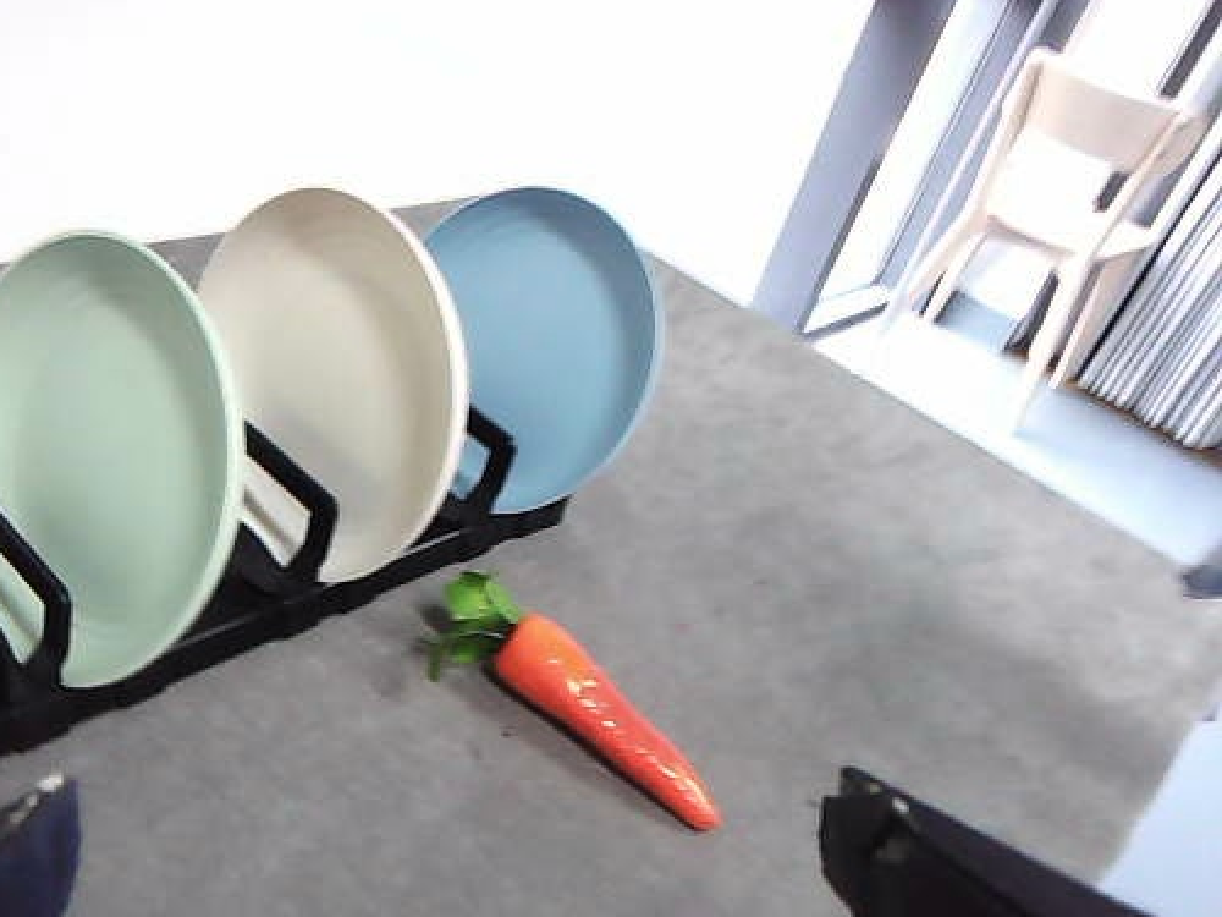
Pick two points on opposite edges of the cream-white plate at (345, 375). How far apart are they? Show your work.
Real span ~ 19.3 cm
Edge pixels: (272, 199), (428, 525)
Apparent span = sqrt((428 - 272)**2 + (525 - 199)**2) = 361 px
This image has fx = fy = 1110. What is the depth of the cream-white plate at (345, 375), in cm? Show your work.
Depth = focal length * real span / apparent span = 1110 * 19.3 / 361 = 59.3 cm
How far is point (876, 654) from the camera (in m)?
0.700
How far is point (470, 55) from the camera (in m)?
1.025
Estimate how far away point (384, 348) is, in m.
0.567
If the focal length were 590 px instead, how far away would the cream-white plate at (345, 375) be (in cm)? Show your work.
Depth = focal length * real span / apparent span = 590 * 19.3 / 361 = 31.5 cm
